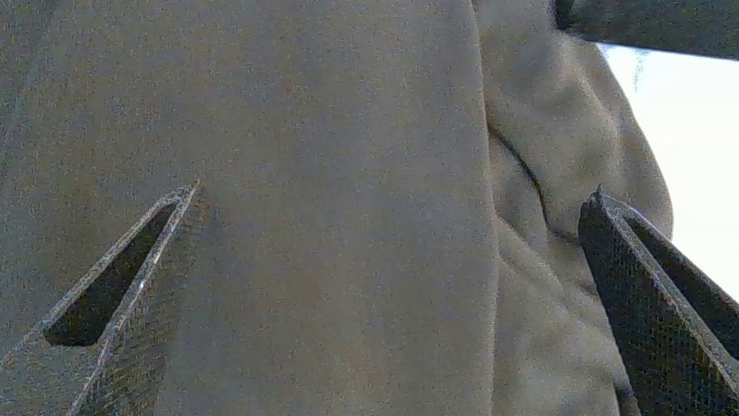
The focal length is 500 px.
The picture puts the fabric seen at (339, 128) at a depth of 17.8 cm.
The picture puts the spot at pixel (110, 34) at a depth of 14.7 cm.
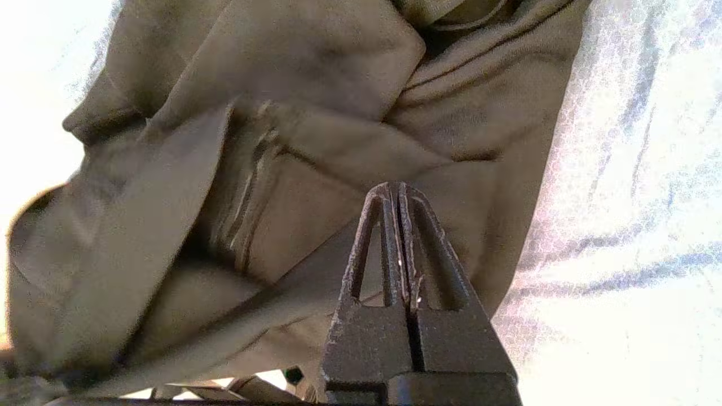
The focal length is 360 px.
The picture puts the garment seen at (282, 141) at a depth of 22.5 cm.
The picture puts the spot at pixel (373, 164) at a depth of 21.6 cm.
